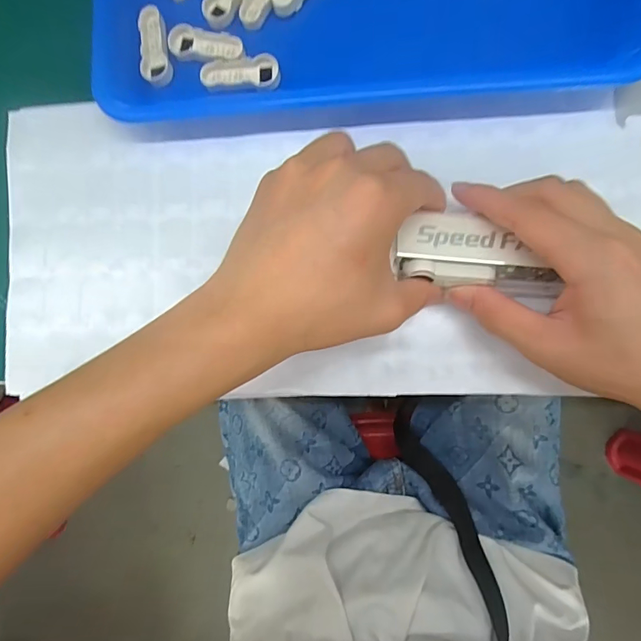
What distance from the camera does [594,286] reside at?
0.195 meters

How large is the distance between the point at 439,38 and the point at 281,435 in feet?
1.179

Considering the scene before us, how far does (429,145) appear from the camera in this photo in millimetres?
268

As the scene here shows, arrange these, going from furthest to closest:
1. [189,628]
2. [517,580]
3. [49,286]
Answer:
[189,628], [517,580], [49,286]

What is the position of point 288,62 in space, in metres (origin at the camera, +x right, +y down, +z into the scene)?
(-0.021, -0.170, 0.285)

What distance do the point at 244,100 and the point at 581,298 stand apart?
0.762 feet

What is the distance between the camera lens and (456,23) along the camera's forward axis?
0.276 m

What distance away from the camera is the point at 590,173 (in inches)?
10.18

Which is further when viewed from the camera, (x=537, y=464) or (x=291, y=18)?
(x=537, y=464)

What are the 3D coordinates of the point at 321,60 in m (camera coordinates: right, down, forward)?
(0.001, -0.172, 0.286)

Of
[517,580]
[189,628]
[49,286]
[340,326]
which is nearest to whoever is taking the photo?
[340,326]

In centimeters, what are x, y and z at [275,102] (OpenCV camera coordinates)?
(-3.0, -14.4, 28.5)

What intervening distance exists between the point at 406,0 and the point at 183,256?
220 mm

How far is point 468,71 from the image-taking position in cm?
28.1

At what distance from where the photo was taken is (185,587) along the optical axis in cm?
101.0

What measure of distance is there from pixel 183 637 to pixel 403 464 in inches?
35.54

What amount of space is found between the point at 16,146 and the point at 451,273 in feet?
0.986

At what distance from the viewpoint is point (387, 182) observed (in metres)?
0.182

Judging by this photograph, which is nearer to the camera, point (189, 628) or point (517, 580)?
point (517, 580)

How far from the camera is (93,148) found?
297 millimetres

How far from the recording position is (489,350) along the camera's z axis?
263 mm

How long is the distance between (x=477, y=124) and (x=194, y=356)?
0.223 metres

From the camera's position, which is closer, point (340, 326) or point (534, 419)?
point (340, 326)
